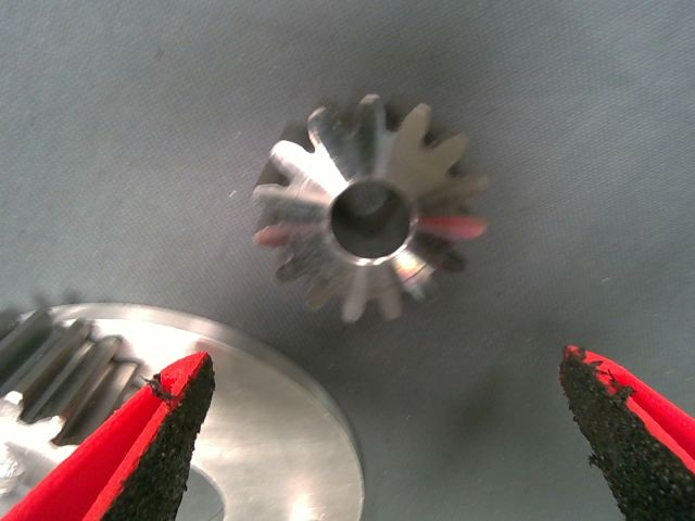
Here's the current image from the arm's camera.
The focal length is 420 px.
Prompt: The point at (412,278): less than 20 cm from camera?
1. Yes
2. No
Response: 1

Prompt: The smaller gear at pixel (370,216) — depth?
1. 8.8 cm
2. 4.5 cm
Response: 1

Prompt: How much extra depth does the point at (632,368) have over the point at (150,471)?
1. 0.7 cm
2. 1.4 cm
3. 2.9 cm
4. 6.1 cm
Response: 4

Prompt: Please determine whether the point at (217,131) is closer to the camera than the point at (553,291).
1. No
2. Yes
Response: 2

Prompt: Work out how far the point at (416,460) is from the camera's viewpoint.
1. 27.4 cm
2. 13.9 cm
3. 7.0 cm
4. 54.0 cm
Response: 2

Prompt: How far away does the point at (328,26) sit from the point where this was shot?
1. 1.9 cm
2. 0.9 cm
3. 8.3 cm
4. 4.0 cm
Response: 3

